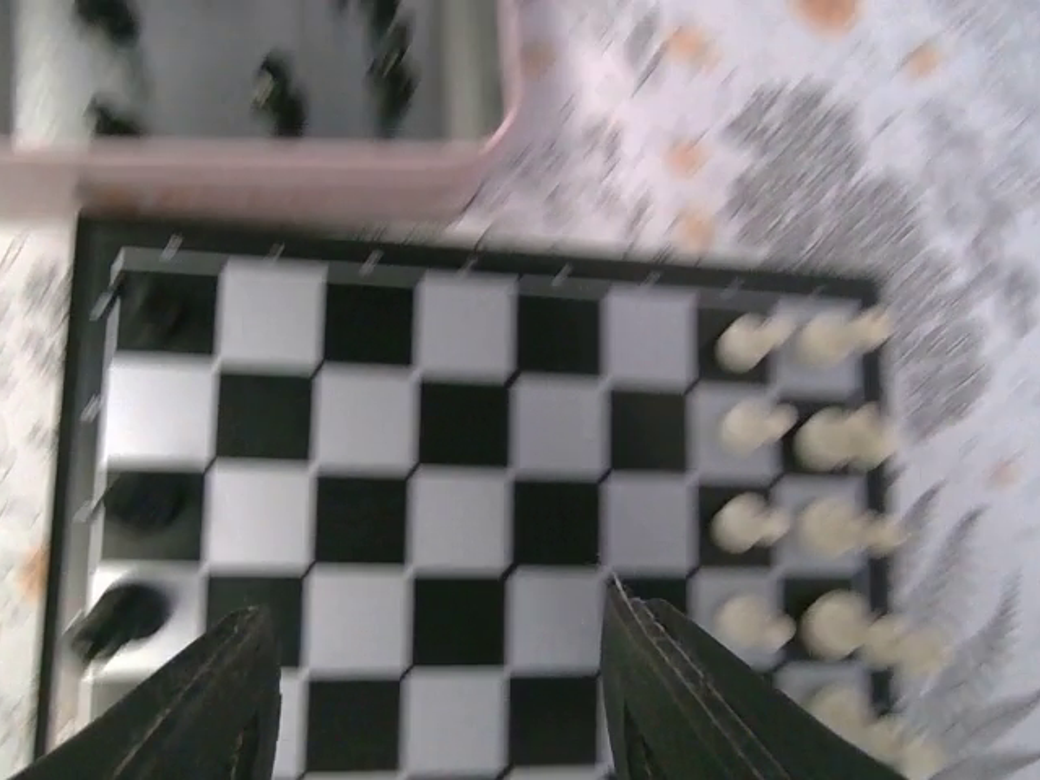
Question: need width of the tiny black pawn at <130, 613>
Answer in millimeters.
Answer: roughly 16 millimeters

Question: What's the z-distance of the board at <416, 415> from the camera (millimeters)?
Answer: roughly 227 millimeters

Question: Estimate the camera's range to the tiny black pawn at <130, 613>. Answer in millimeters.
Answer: roughly 203 millimeters

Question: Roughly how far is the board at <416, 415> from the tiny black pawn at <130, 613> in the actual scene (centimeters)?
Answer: roughly 10.4 centimeters

